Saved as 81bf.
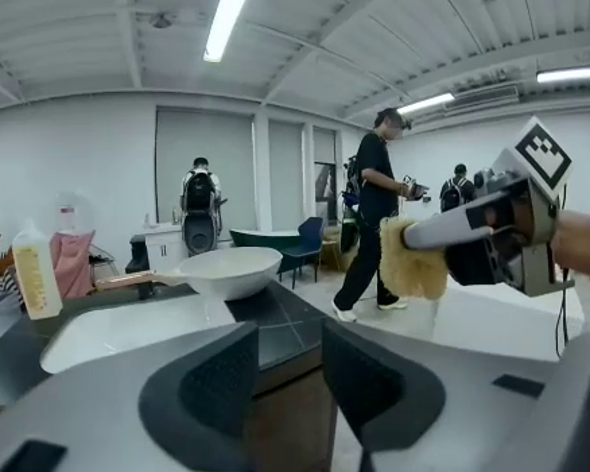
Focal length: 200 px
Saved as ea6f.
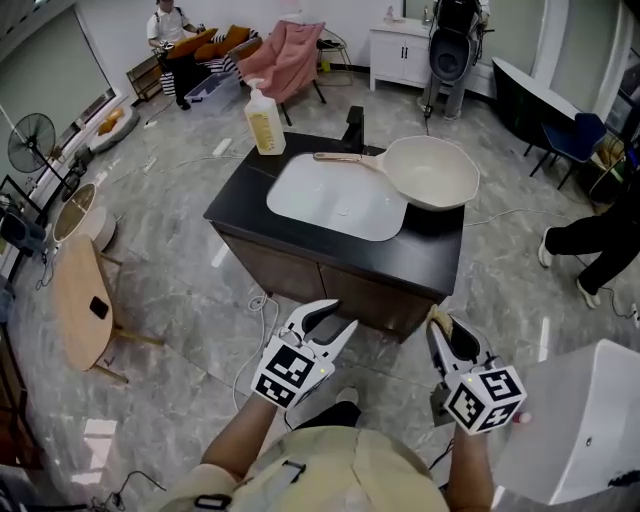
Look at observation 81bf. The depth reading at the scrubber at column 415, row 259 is 18 cm.
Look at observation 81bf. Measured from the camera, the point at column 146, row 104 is 228 cm away.
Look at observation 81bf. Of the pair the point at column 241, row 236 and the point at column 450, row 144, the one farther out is the point at column 450, row 144.
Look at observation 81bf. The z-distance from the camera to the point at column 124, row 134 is 221 cm.
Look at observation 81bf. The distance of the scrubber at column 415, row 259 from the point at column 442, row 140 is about 480 cm.
